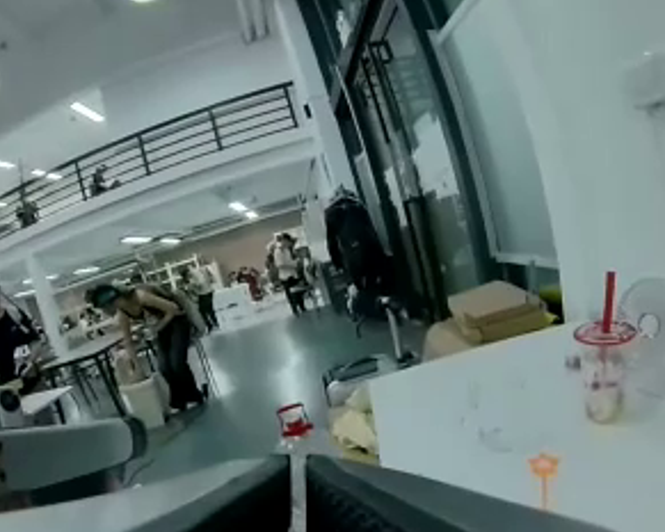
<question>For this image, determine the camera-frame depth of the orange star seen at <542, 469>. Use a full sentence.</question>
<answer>Seen from the camera, the orange star seen at <542, 469> lies at a depth of 38.5 centimeters.</answer>
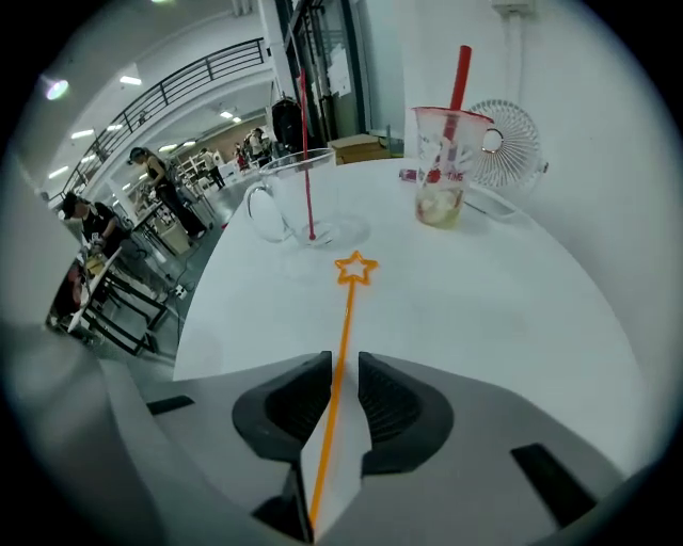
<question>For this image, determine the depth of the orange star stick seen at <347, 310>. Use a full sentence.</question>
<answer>Seen from the camera, the orange star stick seen at <347, 310> lies at a depth of 13.7 centimeters.</answer>
